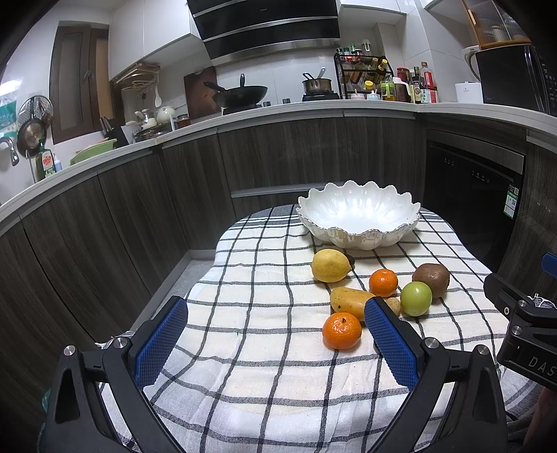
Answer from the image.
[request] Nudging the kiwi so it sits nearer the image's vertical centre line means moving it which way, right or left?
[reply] left
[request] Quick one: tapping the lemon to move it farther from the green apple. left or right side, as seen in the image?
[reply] right
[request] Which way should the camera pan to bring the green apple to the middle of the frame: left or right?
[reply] right
